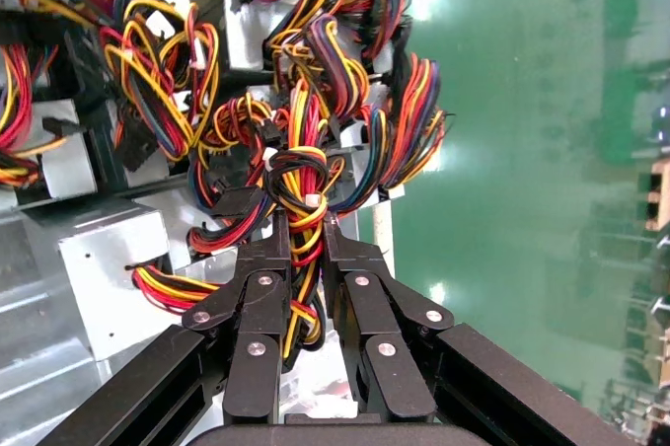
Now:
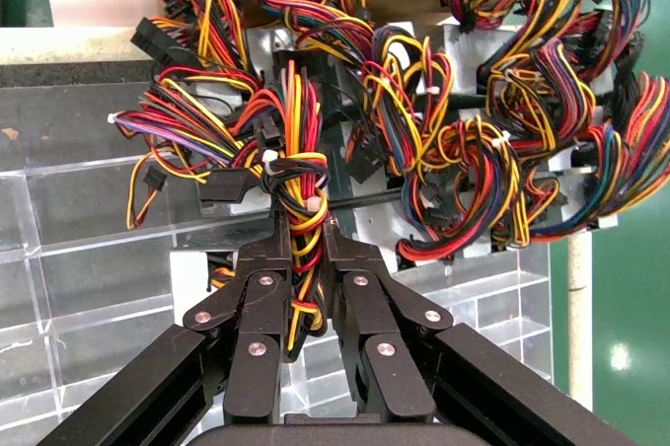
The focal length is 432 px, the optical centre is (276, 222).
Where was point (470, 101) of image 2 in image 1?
[258, 77]
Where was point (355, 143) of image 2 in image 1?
[123, 125]
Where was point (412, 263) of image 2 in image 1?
[207, 253]
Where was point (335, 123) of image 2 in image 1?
[101, 102]
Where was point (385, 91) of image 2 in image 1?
[129, 65]
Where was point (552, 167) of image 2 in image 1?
[344, 144]
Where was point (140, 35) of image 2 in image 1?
out of view
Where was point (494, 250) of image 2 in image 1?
hidden
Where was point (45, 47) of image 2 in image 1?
out of view
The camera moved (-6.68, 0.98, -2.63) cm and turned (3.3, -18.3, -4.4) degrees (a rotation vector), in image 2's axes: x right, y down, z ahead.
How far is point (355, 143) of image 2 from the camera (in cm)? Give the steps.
Same point in image 1: (123, 125)
Lens distortion: small
Corrected for the turn = (123, 125) rotated by (-3.3, 18.3, 4.4) degrees = (274, 150)
Shift in x = 274 - 355 = -81 px
Pixels from centre = 274 - 276 = -2 px
Depth = (focal length * move right - pixels from centre * move ahead) / shift = (432 * (-6.68) - (-2) * (-2.63)) / (-81) = (-2885.76 - 5.26) / (-81) = -2891.02 / (-81) = 35.7 cm
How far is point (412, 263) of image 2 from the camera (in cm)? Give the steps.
Same point in image 1: (207, 253)
Lens distortion: small
Corrected for the turn = (207, 253) rotated by (-3.3, 18.3, 4.4) degrees = (343, 278)
Shift in x = 343 - 412 = -69 px
Pixels from centre = 343 - 276 = 67 px
Depth = (focal length * move right - pixels from centre * move ahead) / shift = (432 * (-6.68) - 67 * (-2.63)) / (-69) = (-2885.76 - (-176.21)) / (-69) = -2709.55 / (-69) = 39.3 cm
